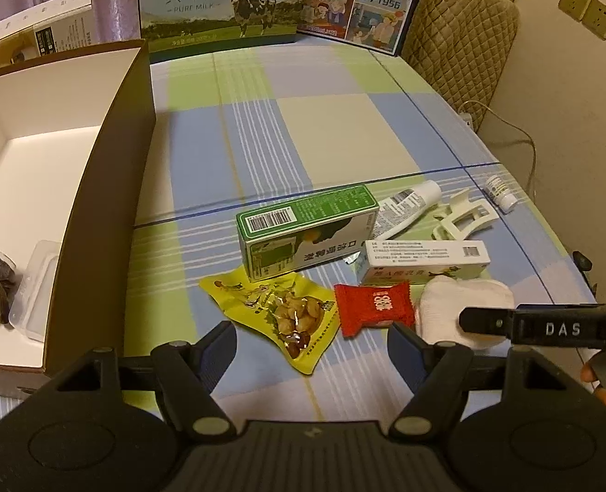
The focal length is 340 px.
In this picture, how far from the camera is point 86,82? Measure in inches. approximately 11.9 in
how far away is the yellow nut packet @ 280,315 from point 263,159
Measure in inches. approximately 7.2 in
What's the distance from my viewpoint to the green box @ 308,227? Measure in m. approximately 0.251 m
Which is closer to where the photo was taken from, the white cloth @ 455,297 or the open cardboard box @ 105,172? the open cardboard box
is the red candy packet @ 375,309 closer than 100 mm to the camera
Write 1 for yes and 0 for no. 0
